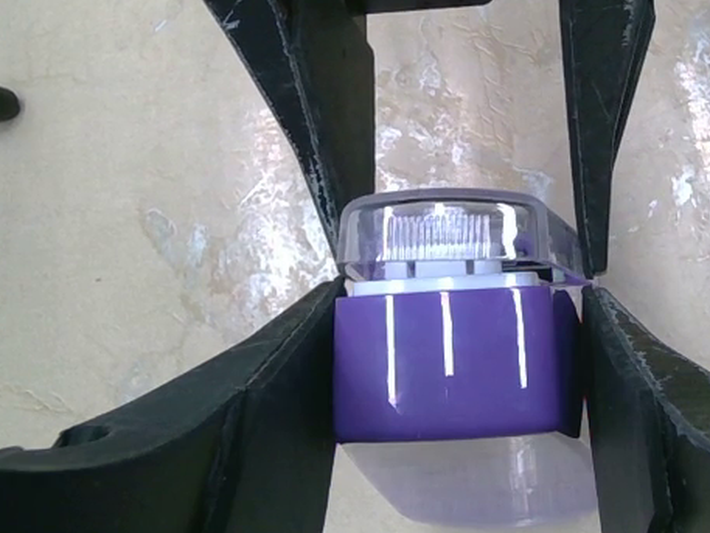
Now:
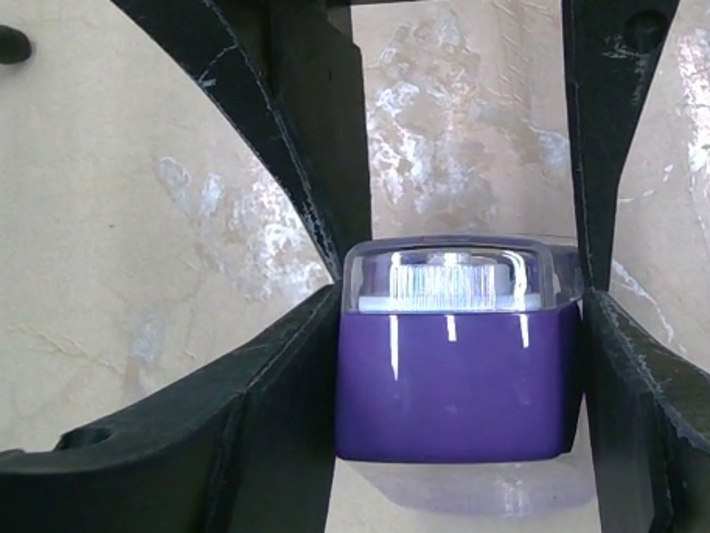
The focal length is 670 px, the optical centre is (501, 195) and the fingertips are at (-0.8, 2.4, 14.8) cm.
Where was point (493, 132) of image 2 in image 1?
[476, 174]
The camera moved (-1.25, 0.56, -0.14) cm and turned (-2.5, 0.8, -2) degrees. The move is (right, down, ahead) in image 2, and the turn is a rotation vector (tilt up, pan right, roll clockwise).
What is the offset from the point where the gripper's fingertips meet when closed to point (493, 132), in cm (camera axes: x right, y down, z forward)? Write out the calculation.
In image 1: (476, 174)
Lens distortion: small
With the camera's turn undone = (476, 174) rotated by (2.5, -0.8, 2) degrees = (468, 144)
Parallax in x = 468 - 493 = -25 px
Pixels from centre = 468 - 501 = -33 px
Depth = (focal length · move right - pixels from centre · move ahead) / parallax = (670 · (-1.25) - (-33) · (-0.14)) / (-25) = (-837.5 - 4.62) / (-25) = -842.12 / (-25) = 33.7 cm
Right of the camera = (x - centre x) · depth / focal length = (493 - 501) · 33.7 / 670 = -0.4 cm
Down from the camera = (y - centre y) · depth / focal length = (132 - 195) · 33.7 / 670 = -3.2 cm
Offset = (right, down, depth) - fingertips = (-0.4, -3.2, 33.7) - (-0.8, 2.4, 14.8) = (0.4, -5.6, 18.9) cm
If I closed now, would that point be between the fingertips? no
